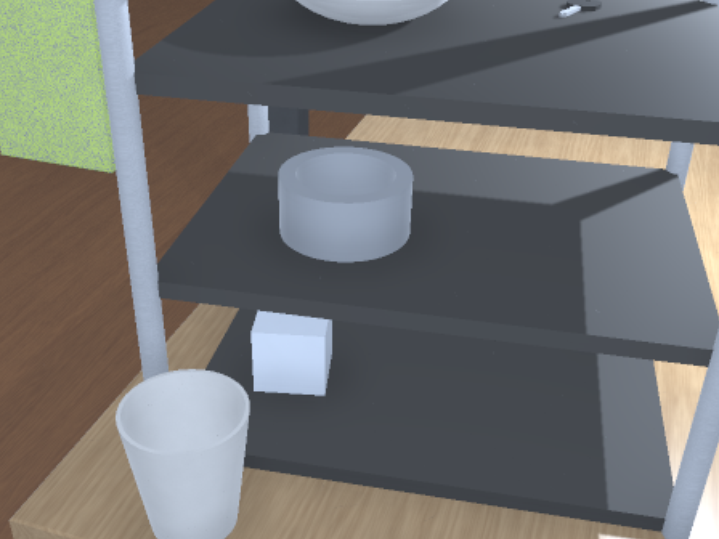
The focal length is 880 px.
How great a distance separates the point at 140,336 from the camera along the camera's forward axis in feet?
2.081

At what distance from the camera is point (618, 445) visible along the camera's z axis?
705 mm

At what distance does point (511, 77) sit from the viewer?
0.547 metres

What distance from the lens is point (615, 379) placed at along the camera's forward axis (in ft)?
2.556

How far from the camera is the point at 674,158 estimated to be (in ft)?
2.586

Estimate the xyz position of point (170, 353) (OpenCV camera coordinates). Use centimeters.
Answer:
(-17.6, 7.8, 81.9)

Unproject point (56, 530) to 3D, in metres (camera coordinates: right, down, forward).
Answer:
(-0.218, 0.188, 0.633)

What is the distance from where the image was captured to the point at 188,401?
639 mm

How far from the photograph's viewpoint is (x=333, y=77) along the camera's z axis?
540 millimetres

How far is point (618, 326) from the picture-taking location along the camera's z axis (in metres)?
0.582

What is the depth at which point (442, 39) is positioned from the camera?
0.616m
